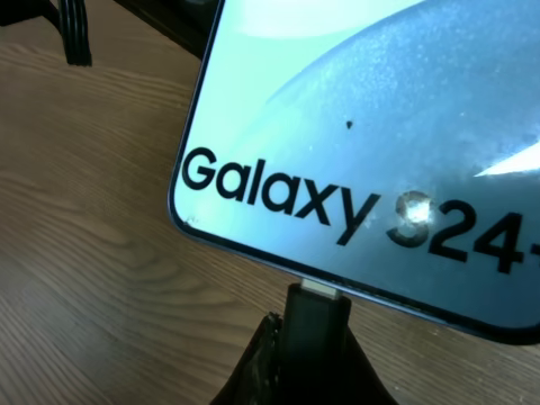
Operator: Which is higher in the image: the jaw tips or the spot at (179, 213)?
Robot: The spot at (179, 213).
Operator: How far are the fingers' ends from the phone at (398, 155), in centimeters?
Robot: 5.6cm.
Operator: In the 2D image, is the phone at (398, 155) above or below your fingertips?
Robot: Above.
